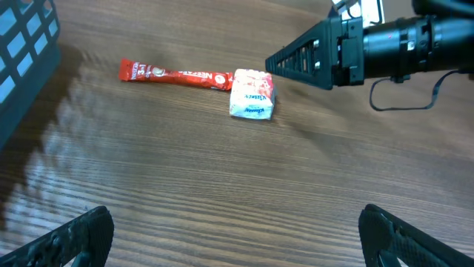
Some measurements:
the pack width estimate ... 6 centimeters
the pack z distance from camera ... 30 centimeters
